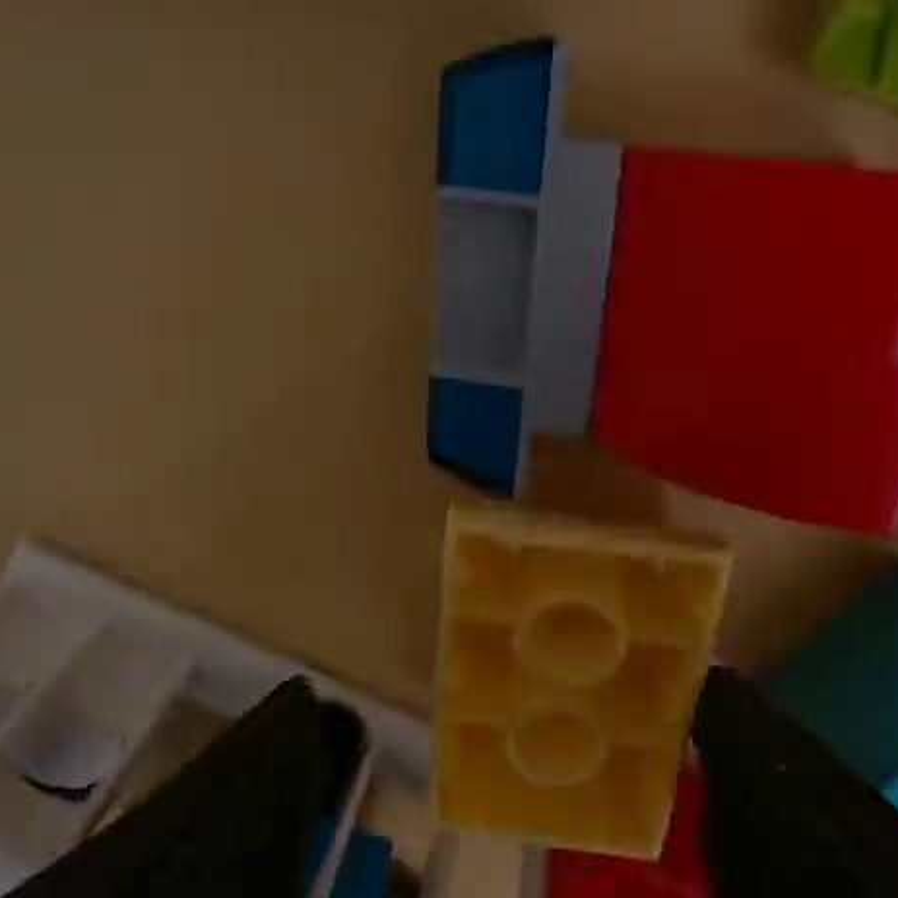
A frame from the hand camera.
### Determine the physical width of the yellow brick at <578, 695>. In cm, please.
roughly 3.2 cm

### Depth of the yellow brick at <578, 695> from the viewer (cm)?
It's 9.3 cm away.

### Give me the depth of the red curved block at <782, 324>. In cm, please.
Maybe 7.3 cm.

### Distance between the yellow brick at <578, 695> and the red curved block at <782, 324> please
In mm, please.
About 51 mm apart.

